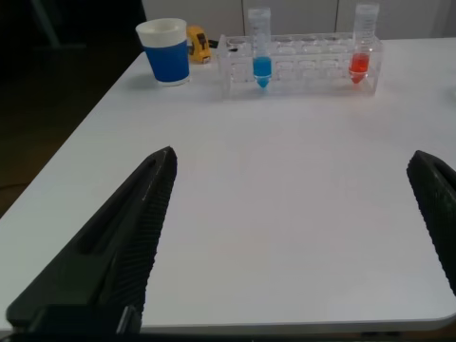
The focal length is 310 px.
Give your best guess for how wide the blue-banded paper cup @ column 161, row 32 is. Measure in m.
0.06
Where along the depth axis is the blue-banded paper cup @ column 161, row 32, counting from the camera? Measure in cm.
46
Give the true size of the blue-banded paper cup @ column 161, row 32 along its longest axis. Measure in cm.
11
